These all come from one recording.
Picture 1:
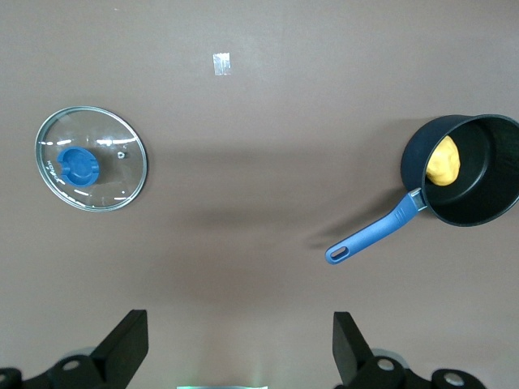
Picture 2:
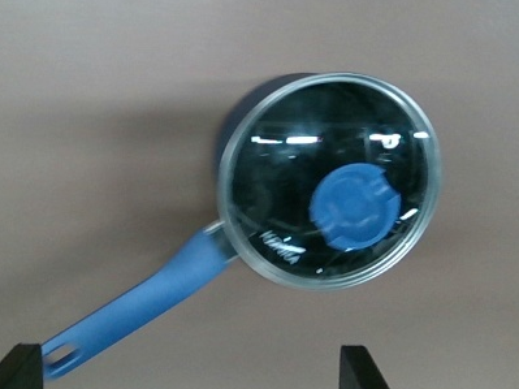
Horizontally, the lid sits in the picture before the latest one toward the left.
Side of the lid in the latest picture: right.
